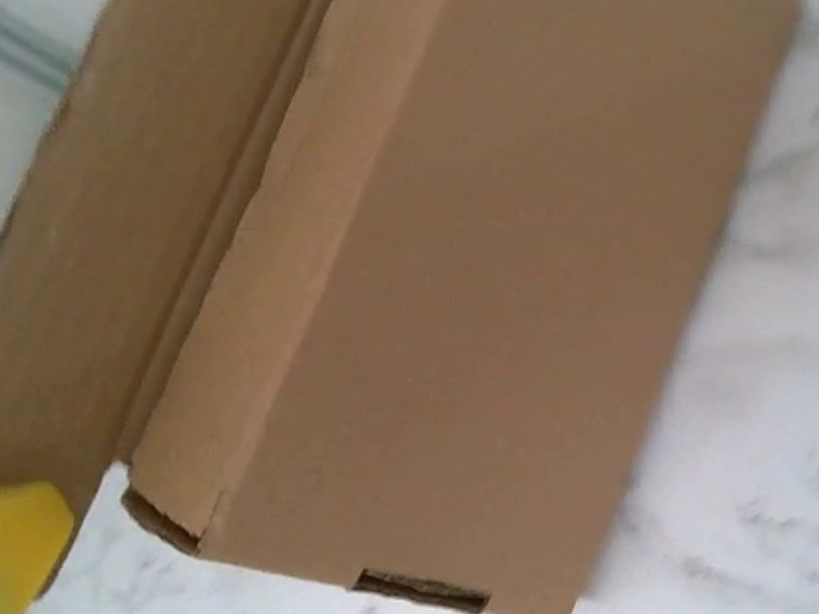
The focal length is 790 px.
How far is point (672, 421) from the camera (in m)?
0.32
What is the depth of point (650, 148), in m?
0.27
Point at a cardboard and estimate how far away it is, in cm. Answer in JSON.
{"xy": [419, 321], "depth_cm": 21.3}
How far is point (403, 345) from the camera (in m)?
0.21
